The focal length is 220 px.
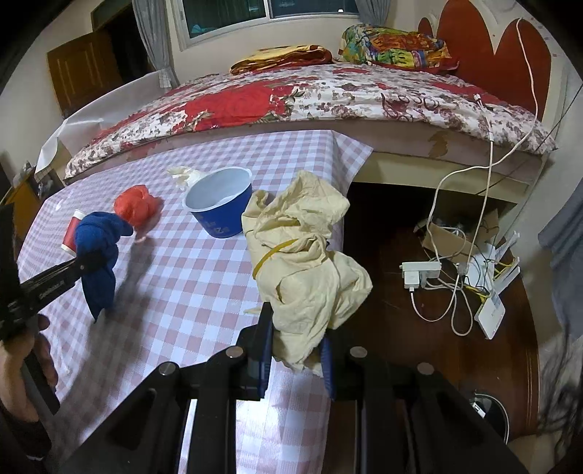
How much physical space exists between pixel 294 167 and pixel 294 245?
0.820ft

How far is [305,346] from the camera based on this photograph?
0.089 m

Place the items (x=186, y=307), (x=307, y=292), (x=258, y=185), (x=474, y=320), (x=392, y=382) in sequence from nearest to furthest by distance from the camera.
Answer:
(x=392, y=382) < (x=307, y=292) < (x=186, y=307) < (x=258, y=185) < (x=474, y=320)

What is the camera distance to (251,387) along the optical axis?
0.065 metres

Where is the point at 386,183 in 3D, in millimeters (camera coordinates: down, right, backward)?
(-184, 250, -554)

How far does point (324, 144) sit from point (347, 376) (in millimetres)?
380

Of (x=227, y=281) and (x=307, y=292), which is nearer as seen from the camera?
(x=307, y=292)

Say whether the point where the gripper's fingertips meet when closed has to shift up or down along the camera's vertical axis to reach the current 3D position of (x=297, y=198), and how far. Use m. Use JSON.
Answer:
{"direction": "up", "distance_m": 0.068}

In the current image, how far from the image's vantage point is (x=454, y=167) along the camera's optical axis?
0.449m

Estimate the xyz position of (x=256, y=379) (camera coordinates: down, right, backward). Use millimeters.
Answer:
(44, -13, -68)

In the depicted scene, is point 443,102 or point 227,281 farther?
point 443,102

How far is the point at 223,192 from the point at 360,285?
0.229 m

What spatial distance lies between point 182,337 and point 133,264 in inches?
5.89

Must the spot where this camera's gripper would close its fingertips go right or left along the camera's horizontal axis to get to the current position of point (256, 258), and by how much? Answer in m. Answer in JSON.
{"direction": "left", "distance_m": 0.022}

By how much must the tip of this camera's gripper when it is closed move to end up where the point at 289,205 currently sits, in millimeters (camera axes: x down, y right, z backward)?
(-63, -4, -1)

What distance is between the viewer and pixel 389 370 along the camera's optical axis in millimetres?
68

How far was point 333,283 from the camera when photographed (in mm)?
97

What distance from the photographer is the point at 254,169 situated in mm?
342

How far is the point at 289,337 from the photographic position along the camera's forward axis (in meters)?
0.095

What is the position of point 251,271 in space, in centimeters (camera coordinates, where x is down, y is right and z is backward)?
(2.1, -4.3, -21.8)

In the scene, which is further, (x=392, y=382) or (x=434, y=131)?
(x=434, y=131)

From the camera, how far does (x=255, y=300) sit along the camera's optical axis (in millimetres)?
197

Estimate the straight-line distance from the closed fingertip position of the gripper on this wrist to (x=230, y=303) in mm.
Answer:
93

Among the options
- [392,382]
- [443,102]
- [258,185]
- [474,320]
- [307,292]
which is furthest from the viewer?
[474,320]

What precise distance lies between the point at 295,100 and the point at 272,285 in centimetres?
46.1

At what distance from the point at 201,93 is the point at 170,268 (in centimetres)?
69.0

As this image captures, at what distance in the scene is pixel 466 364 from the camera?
45.5 cm
